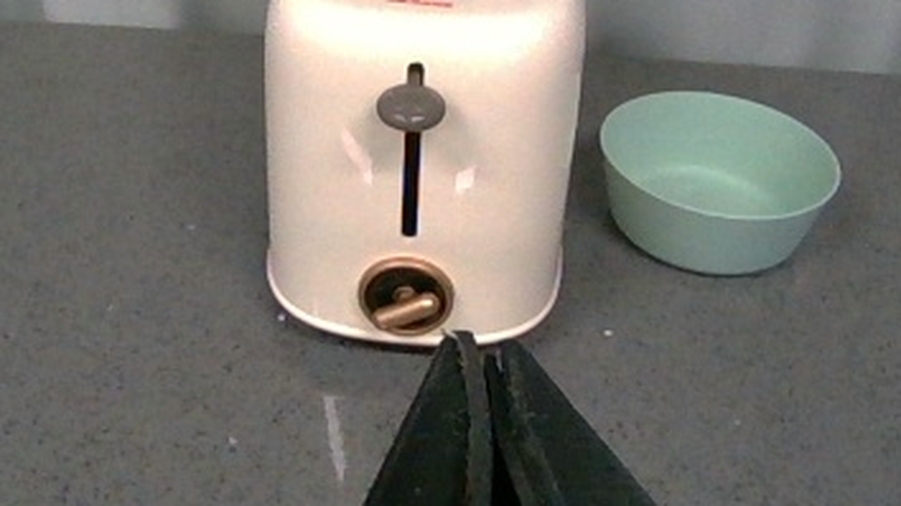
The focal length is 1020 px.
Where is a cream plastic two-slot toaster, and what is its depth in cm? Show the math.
Pixel: (421, 87)
Opposite edges: (268, 101), (576, 101)
Apparent span = 576 - 268 = 308 px
Real span ≈ 11.8 cm
Depth = focal length * real span / apparent span = 1020 * 11.8 / 308 = 39.1 cm
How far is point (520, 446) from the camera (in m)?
0.081
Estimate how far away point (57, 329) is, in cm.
46.0
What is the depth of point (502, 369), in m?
0.091
